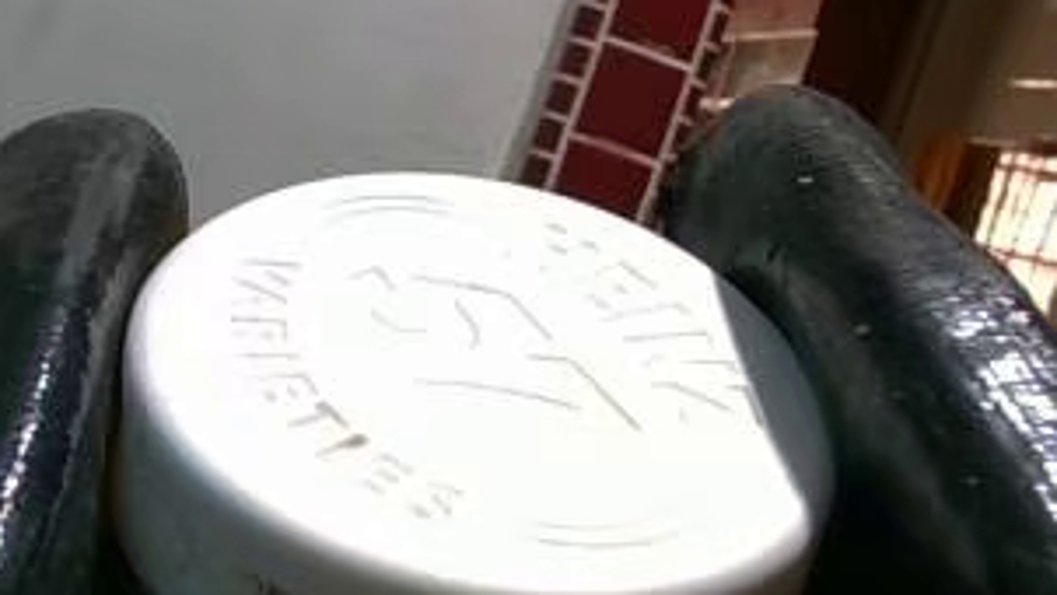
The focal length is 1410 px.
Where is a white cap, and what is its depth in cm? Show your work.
Position in the image: (474, 474)
Edges: (116, 494), (802, 565)
Size in the image = sqrt((802 - 116)**2 + (565 - 494)**2) = 690 px
True size ~ 3.2 cm
Distance = focal length * true size / size in the image = 1410 * 3.2 / 690 = 6.5 cm
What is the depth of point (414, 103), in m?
0.790
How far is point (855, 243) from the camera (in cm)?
7.4
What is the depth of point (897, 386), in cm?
6.6
